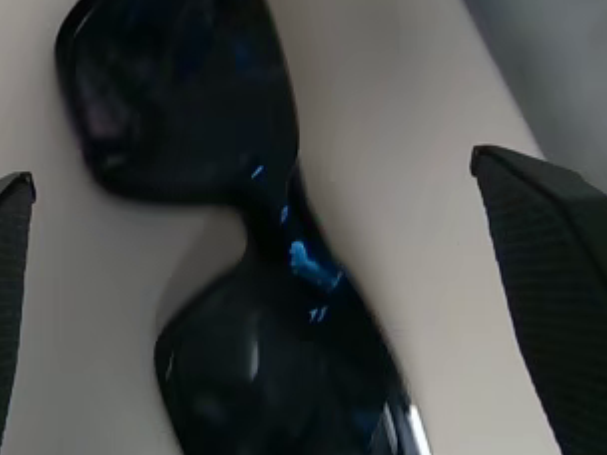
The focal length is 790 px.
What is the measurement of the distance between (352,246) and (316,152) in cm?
2.5

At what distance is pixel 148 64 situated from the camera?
175mm

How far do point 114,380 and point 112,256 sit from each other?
2.9 cm

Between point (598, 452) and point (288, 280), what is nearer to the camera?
point (598, 452)

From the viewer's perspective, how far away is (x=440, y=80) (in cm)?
20.4

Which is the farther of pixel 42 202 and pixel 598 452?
pixel 42 202

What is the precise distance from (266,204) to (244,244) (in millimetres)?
14

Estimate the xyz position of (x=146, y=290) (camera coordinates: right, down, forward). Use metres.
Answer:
(-0.038, 0.015, 0.187)

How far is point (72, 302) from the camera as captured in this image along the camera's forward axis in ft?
0.602

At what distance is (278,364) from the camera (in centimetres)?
17.5

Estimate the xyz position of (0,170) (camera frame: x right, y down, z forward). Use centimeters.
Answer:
(-7.3, -1.3, 18.2)

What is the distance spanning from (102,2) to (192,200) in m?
0.052

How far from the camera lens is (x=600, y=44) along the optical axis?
18.4 centimetres

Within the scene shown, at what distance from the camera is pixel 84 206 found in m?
0.185

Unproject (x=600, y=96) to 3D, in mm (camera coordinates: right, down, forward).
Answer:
(66, -30, 184)

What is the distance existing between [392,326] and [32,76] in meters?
0.107

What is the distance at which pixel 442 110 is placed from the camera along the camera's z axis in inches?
8.01

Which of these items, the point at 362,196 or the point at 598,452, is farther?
the point at 362,196

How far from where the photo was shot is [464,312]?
0.661ft

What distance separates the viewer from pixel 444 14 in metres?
0.205

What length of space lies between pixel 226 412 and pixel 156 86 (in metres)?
0.074
